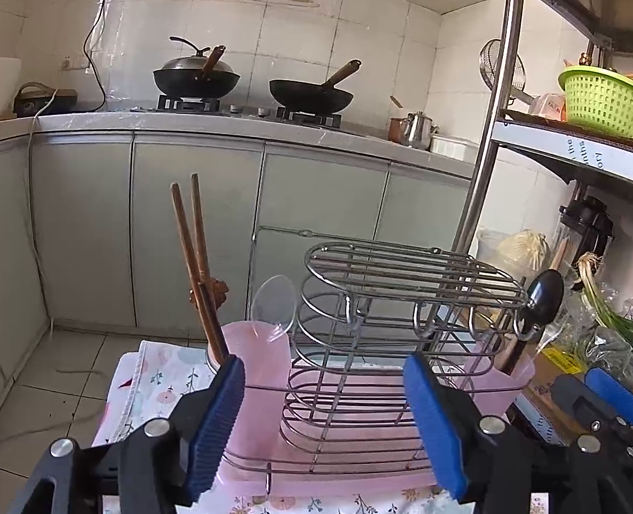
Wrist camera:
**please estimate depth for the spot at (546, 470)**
It's roughly 60 millimeters from the lens.

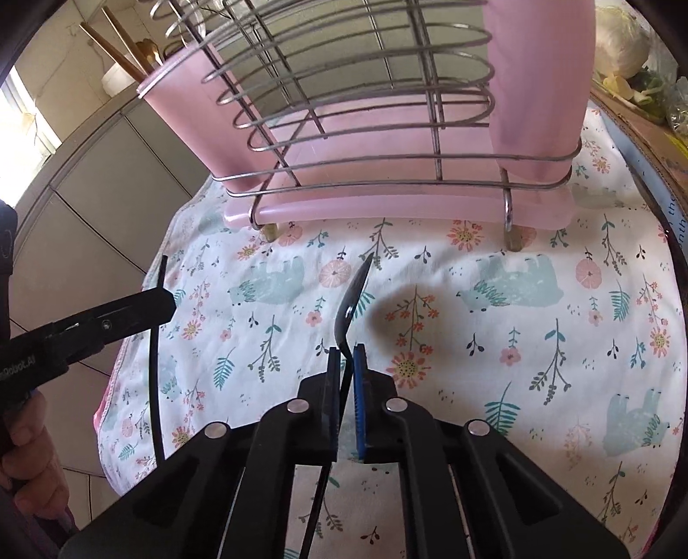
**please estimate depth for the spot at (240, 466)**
It's roughly 63 millimeters from the lens.

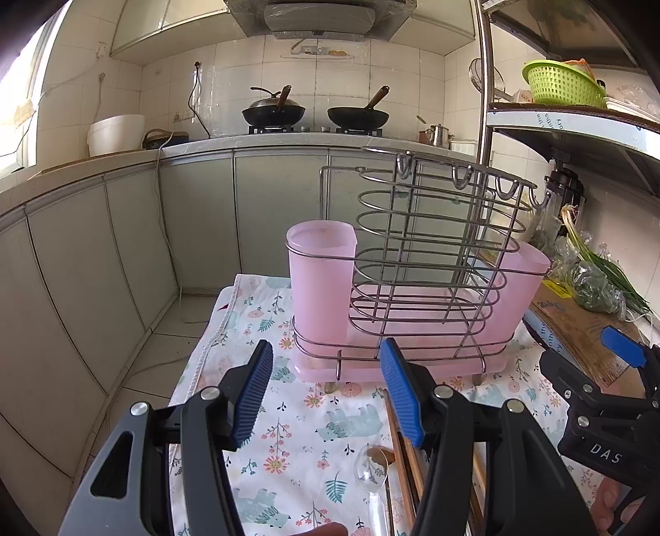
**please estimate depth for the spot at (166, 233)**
It's roughly 1043 millimeters from the lens.

